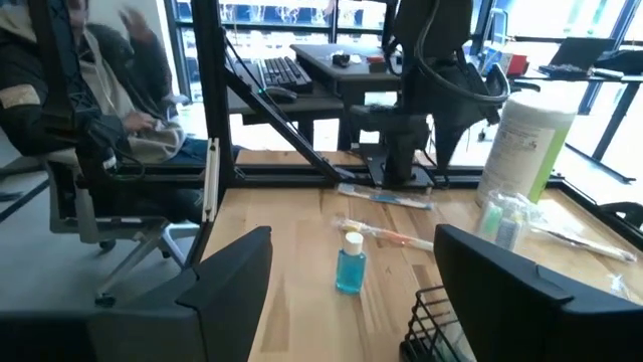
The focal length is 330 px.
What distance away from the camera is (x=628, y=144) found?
298.8 centimetres

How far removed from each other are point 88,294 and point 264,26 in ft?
9.50

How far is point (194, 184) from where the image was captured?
0.64m

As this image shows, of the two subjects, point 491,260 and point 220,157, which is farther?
point 220,157

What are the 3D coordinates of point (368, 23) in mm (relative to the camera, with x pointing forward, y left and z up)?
(3262, -404, 1573)

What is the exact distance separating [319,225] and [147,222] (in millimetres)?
942

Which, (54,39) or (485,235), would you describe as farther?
(54,39)

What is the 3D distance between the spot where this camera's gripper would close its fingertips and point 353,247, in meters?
0.30

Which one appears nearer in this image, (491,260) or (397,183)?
(491,260)

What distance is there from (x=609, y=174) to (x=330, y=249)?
120.79 inches

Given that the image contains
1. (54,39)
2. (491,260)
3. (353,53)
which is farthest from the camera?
(353,53)

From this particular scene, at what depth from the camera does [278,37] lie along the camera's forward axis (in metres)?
3.41

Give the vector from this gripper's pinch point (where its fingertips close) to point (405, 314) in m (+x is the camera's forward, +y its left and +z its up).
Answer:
(0.304, -0.088, -0.153)

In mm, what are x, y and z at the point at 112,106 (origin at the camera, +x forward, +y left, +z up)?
(1142, 767, 262)

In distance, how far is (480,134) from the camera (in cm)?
304.4

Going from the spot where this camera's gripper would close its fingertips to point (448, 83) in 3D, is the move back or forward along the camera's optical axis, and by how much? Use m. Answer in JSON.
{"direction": "forward", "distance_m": 0.228}

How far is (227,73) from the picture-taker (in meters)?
0.54

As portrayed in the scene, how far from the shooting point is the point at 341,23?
3273 mm

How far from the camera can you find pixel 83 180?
62.2 cm

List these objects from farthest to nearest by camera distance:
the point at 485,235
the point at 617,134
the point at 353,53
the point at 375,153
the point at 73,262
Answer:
the point at 617,134, the point at 73,262, the point at 353,53, the point at 375,153, the point at 485,235

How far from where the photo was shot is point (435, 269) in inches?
18.99

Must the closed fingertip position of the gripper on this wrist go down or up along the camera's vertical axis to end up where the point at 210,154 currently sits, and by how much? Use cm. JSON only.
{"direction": "up", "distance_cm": 6.5}

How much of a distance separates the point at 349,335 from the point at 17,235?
2.12 metres

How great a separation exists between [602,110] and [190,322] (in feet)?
14.79

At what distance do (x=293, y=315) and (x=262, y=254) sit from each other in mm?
344

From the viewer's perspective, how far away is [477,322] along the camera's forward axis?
0.269ft

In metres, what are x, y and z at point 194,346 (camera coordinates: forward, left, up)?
(0.057, 0.024, -0.029)
